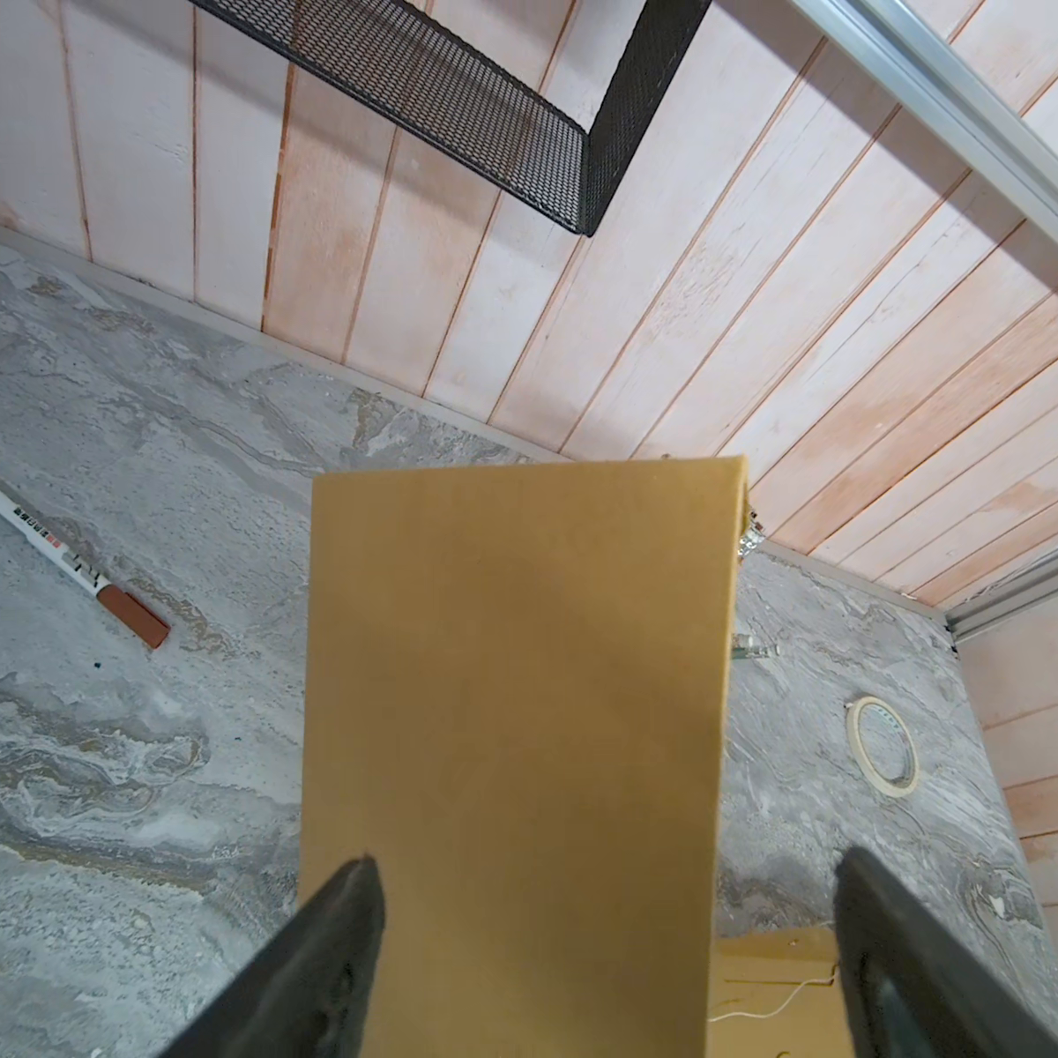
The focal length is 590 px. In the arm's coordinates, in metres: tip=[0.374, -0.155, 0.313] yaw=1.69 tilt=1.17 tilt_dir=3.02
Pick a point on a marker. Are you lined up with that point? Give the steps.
Marker: pixel (130, 611)
Going straight down, the gripper lands at: (321, 973)
Error right in the picture ≈ -0.145 m
Error up in the picture ≈ 0.154 m
Picture right, in the arm's axes = (cos(yaw), sin(yaw)) = (cos(1.69), sin(1.69)) = (-0.119, 0.993)
Picture up, in the arm's axes = (-sin(yaw), cos(yaw)) = (-0.993, -0.119)
Move = error right * picture right + error up * picture up = -0.145 * (-0.119, 0.993) + 0.154 * (-0.993, -0.119) = (-0.136, -0.162) m
New position = tip + move = (0.374, -0.155) + (-0.136, -0.162) = (0.238, -0.317) m
Length of the move = sqrt((-0.136)^2 + (-0.162)^2) = 0.212 m
Lined up (within 0.02 m)? 0.212 >= 0.02, so no
